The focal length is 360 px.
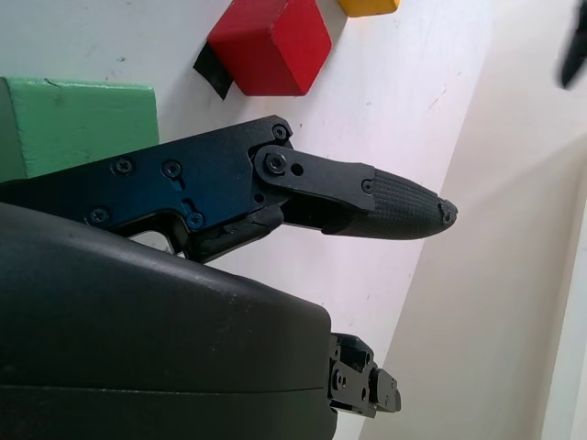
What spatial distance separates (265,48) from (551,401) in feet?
2.28

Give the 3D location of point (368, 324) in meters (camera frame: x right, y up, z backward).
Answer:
(0.098, -0.153, -0.529)

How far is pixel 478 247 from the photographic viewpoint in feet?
2.83

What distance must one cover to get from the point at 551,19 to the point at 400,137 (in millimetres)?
774

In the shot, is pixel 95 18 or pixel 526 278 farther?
pixel 526 278

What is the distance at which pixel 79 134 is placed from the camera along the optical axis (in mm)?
119

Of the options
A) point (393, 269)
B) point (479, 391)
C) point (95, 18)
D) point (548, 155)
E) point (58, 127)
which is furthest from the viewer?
point (548, 155)

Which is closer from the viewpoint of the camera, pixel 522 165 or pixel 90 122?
pixel 90 122

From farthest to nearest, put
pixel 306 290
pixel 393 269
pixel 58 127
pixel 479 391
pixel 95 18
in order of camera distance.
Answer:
pixel 479 391, pixel 393 269, pixel 306 290, pixel 95 18, pixel 58 127

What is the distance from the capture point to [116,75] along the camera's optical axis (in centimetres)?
17.1

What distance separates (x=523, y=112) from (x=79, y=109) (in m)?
1.04

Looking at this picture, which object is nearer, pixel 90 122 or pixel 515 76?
pixel 90 122

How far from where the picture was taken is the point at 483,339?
78.3 centimetres

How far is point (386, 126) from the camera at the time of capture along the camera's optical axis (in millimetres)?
436

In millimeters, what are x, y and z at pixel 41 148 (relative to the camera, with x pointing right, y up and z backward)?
(-81, 22, -111)

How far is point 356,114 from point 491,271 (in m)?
0.64

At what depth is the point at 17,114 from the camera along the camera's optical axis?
105 mm

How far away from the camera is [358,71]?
0.36 meters

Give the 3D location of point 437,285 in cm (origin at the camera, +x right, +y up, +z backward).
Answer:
(32.7, -15.6, -86.8)

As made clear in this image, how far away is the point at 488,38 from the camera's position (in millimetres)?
753

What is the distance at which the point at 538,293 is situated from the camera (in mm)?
777

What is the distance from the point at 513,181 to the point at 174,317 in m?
1.00

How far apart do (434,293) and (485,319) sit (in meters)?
0.12
